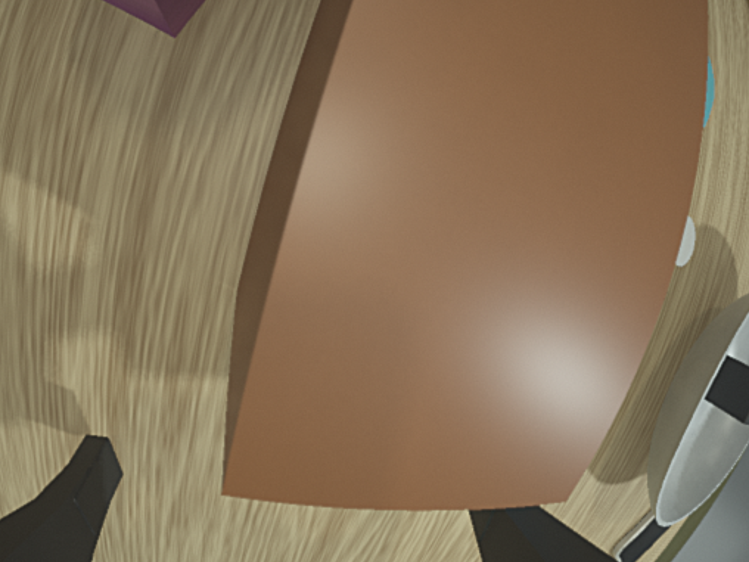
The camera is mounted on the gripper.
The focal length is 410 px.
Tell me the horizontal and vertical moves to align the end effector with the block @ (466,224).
Right by 2.4 cm and up by 8.3 cm.
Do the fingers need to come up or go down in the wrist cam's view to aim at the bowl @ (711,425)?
Down.
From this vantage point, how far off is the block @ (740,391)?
Around 14.4 cm.
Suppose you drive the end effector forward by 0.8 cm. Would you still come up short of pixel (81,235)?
Yes.
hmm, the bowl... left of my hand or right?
Right.
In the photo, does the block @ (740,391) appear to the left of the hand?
No.
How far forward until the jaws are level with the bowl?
Around 5.0 cm.
